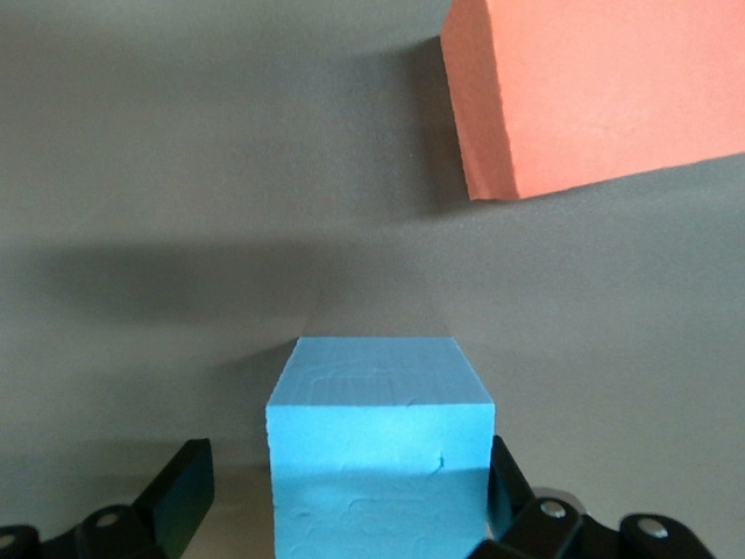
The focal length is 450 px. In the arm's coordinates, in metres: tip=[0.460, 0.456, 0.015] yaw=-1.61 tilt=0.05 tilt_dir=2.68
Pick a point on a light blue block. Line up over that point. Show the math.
Light blue block: pixel (377, 466)
Going straight down, the gripper lands at: (345, 445)
Error right in the image ≈ 0.012 m
Error up in the image ≈ 0.014 m, after correcting for the viewing angle (in raw pixels, the point is below the landing spot)
Image right, in the arm's axes = (cos(yaw), sin(yaw)) = (cos(-1.61), sin(-1.61)) = (-0.039, -0.999)
Image up, in the arm's axes = (-sin(yaw), cos(yaw)) = (0.999, -0.039)
Move = error right × image right + error up × image up = 0.012 × (-0.039, -0.999) + 0.014 × (0.999, -0.039) = (0.014, -0.013) m
Goal = tip + move = (0.460, 0.456) + (0.014, -0.013) = (0.474, 0.443) m
Distance to move = √(0.014² + (-0.013)²) = 0.019 m
Lined up before moving (within 0.02 m)? 0.019 < 0.02, so yes
